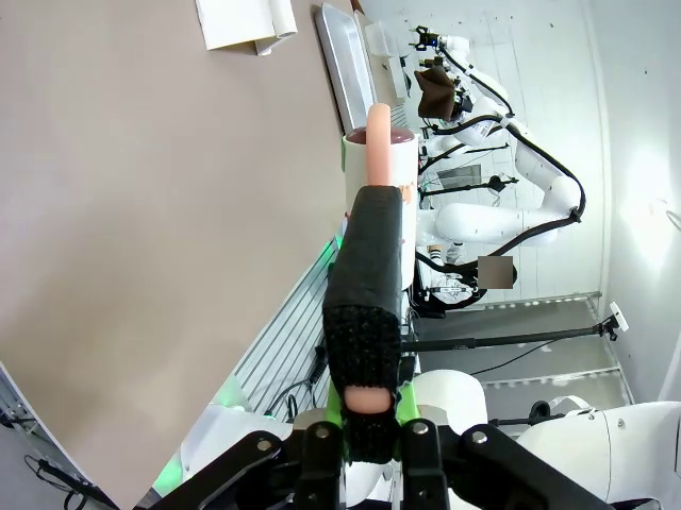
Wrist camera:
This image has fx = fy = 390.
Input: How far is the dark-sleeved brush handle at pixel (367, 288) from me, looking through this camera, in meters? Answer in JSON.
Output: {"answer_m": 0.09}
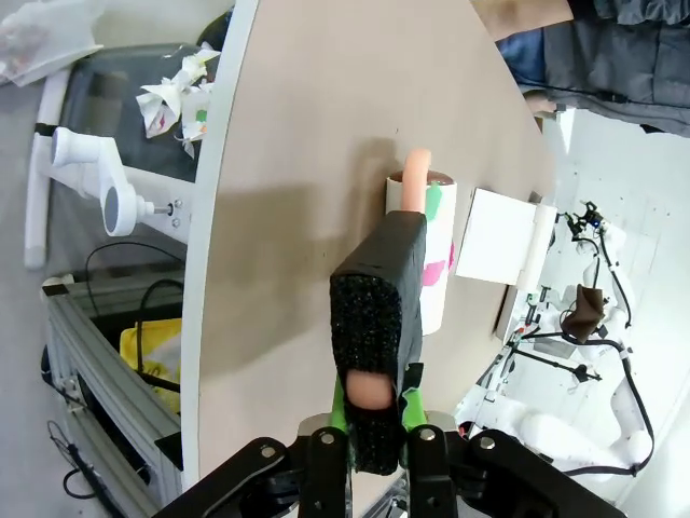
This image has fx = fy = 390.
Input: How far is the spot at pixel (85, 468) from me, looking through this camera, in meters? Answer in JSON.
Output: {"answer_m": 0.62}
